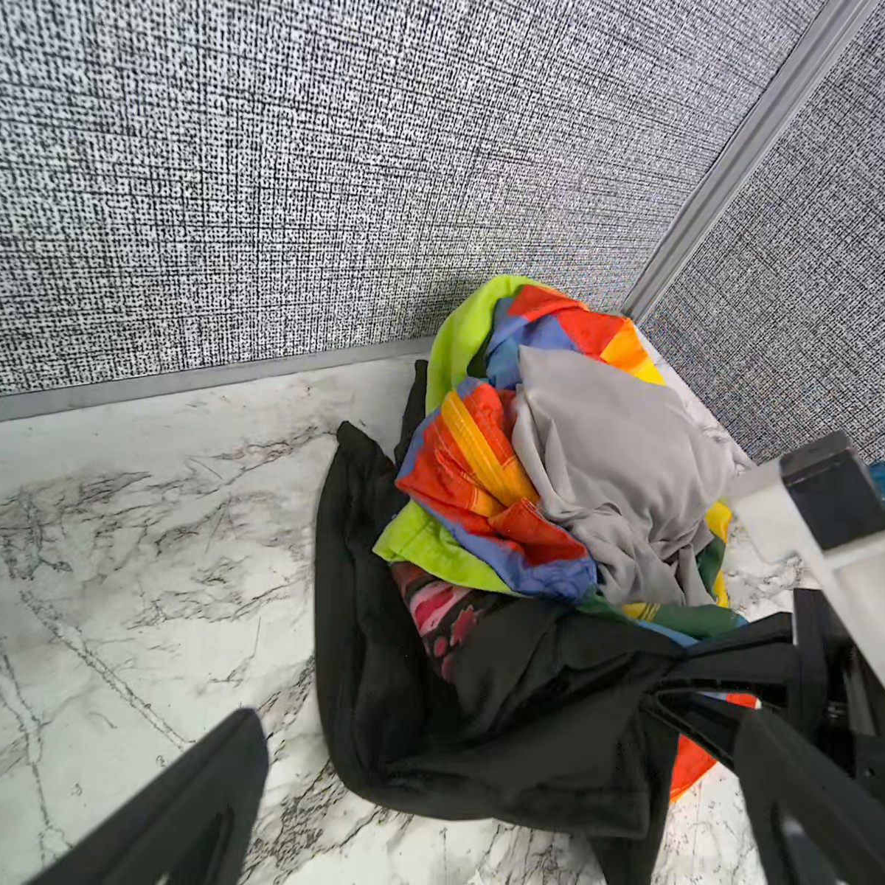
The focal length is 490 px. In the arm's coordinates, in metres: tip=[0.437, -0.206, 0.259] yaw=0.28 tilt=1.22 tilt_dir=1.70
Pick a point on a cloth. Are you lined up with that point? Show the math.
Cloth: at (462, 471)
Where the gripper would land if lowered vertically: (314, 860)
Offset right in the image ≈ 0.039 m
Offset up in the image ≈ 0.187 m
Image right, in the arm's axes = (cos(yaw), sin(yaw)) = (cos(0.28), sin(0.28)) = (0.961, 0.276)
Image up, in the arm's axes = (-sin(yaw), cos(yaw)) = (-0.276, 0.961)
Move = offset right * image right + offset up * image up = 0.039 * (0.961, 0.276) + 0.187 * (-0.276, 0.961) = (-0.014, 0.190) m
New position = tip + move = (0.437, -0.206) + (-0.014, 0.190) = (0.423, -0.016) m
Distance to move = sqrt((-0.014)^2 + 0.190^2) = 0.191 m
Lined up (within 0.02 m)? 0.191 >= 0.02, so no
